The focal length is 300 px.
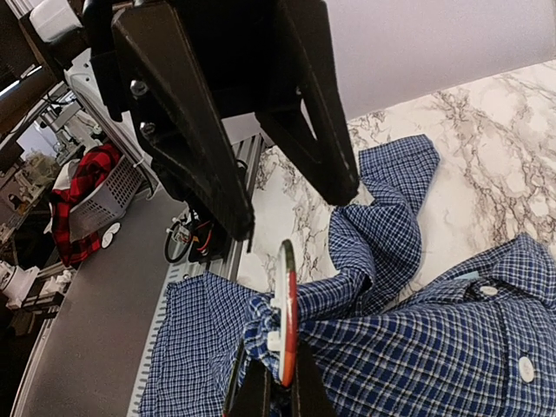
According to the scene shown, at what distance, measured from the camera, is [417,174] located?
32.9cm

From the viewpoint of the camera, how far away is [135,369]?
33.3 cm

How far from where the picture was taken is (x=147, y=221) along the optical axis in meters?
0.606

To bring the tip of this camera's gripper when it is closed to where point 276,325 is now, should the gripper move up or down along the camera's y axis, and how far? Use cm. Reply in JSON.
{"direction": "up", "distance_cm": 2.0}

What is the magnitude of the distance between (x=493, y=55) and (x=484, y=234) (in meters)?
0.446

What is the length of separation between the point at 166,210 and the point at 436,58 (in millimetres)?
615

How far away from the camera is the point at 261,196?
0.464 meters

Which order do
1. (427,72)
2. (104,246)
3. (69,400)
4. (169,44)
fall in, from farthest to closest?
(104,246) > (427,72) > (69,400) > (169,44)

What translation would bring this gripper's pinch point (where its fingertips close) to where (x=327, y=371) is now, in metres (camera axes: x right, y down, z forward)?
(0.018, 0.003, -0.005)

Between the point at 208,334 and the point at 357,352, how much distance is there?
0.272m

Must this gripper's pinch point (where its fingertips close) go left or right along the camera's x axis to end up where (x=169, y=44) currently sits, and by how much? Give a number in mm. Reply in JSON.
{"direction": "left", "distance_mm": 30}

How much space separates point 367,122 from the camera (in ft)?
1.532

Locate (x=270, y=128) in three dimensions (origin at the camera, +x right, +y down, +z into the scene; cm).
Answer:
(0.0, -3.5, 13.1)

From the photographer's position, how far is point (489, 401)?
0.082 m

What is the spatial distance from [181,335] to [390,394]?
305 mm

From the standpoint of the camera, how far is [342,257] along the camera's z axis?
25.1cm

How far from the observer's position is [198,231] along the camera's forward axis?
0.452 meters

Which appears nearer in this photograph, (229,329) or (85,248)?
(229,329)

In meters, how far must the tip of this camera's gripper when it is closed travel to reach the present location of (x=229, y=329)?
0.222

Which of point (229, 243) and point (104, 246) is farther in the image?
point (104, 246)

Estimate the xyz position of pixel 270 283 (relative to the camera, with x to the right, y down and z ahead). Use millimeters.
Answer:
(0, 87, 334)

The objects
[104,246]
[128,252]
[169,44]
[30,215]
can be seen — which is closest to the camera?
[169,44]

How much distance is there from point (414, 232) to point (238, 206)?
0.794ft

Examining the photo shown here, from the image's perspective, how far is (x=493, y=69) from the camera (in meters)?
0.444

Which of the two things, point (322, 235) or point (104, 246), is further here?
point (104, 246)

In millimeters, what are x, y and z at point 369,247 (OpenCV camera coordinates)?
(95, 39, 276)

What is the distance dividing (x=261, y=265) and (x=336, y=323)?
0.897 ft
